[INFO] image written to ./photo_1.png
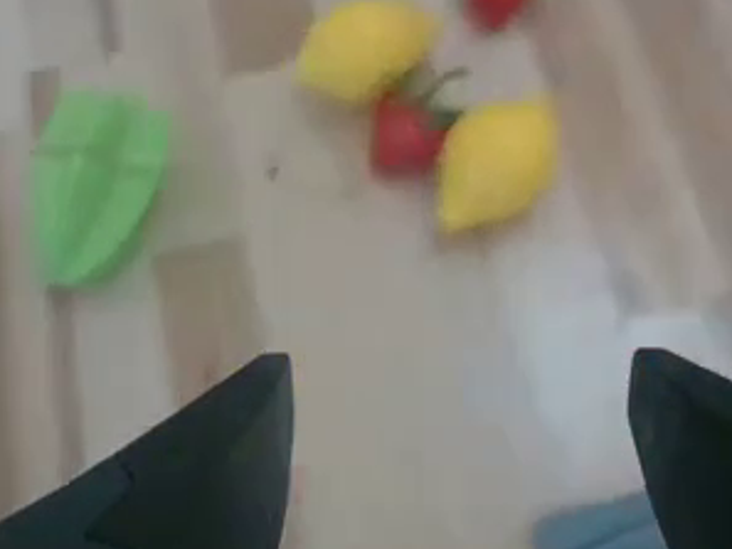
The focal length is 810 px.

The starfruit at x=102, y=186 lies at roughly 303 millimetres from the camera.
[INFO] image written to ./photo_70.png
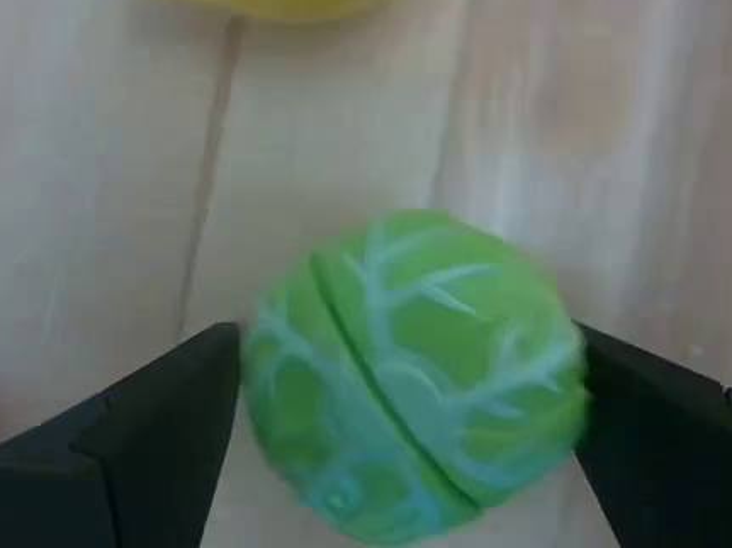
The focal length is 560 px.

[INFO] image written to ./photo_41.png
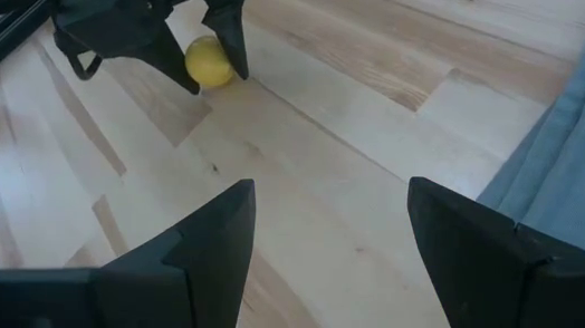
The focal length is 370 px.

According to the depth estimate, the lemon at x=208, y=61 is 299 millimetres from the camera.
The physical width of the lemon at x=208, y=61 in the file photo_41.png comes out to 36 millimetres.
